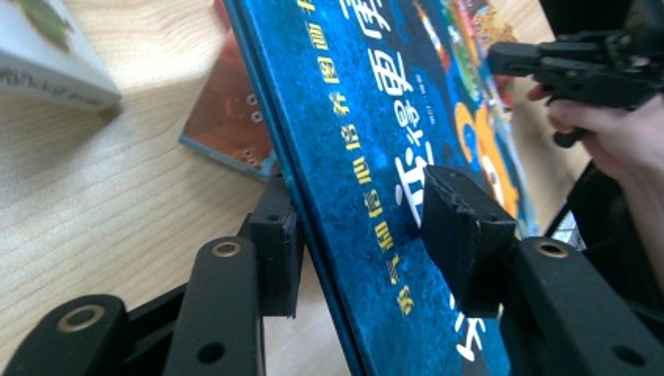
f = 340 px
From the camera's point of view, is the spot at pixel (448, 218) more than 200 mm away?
no
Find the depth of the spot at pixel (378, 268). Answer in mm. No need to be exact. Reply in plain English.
94 mm from the camera.
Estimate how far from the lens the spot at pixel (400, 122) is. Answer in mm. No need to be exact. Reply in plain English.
142 mm or so.
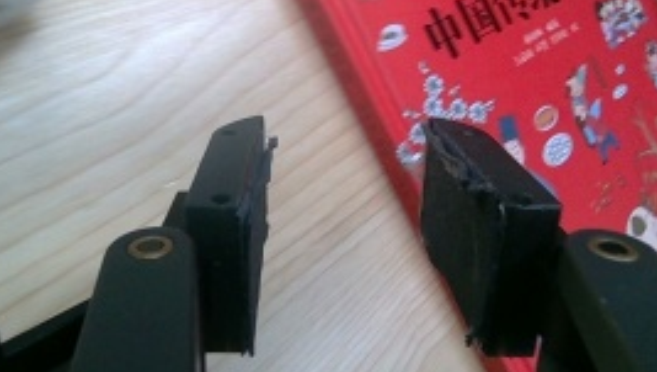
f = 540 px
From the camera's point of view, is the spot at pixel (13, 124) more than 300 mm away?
no
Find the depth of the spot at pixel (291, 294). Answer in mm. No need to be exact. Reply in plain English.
150 mm from the camera.
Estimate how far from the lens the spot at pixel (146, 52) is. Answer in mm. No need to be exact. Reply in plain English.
137 mm or so.
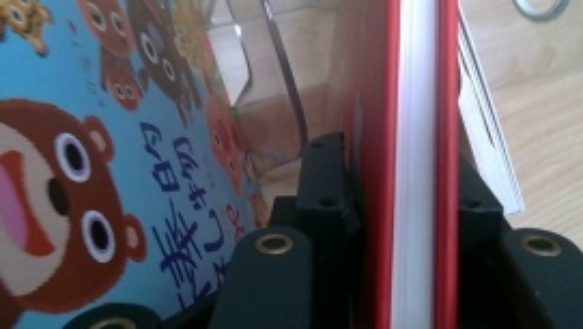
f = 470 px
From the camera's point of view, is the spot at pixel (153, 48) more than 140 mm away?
yes
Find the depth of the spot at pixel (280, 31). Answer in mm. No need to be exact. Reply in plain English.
321 mm from the camera.
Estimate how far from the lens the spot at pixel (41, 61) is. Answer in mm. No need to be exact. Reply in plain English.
108 mm or so.
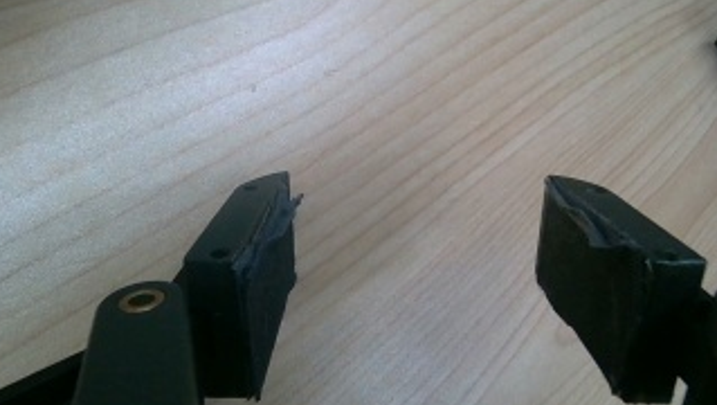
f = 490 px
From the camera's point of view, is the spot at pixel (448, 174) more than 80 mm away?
yes
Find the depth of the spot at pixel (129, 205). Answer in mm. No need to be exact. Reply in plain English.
97 mm from the camera.
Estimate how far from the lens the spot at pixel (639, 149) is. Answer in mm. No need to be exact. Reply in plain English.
168 mm or so.
